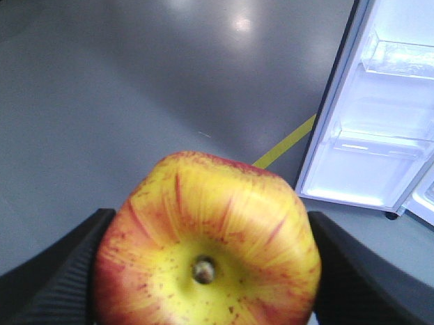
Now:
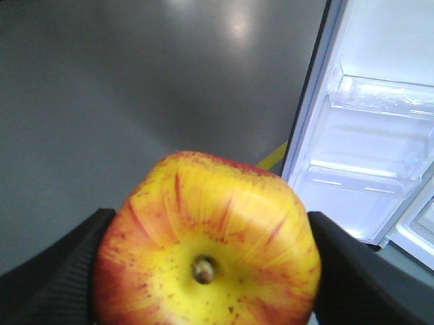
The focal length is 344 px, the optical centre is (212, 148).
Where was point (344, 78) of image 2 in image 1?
[379, 43]
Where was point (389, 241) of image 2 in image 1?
[405, 210]
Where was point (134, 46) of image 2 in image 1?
[150, 39]
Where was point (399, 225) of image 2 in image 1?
[415, 194]
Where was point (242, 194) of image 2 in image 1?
moved
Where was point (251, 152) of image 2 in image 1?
[271, 134]
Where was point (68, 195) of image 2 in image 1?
[103, 175]
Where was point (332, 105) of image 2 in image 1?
[367, 70]
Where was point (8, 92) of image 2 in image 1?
[33, 83]
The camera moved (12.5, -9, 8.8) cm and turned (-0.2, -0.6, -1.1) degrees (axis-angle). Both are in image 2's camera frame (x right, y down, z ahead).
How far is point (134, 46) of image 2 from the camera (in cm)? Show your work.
In image 1: (150, 39)
Lens distortion: small
Without the rotation = (150, 39) rotated by (0.2, 0.6, 1.1) degrees = (156, 37)
Disparity in x = 156 - 134 = 22 px
Pixels from centre = 156 - 212 = -56 px
Depth = (focal length · move right - pixels from centre · move ahead) / disparity = (344 · 12.5 - (-56) · 8.8) / 22 = (4300 - (-492.8)) / 22 = 4792.8 / 22 = 217.9 cm
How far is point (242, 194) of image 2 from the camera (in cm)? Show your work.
In image 1: it moved, so can't triangulate
Estimated depth ≈ 10.0 cm
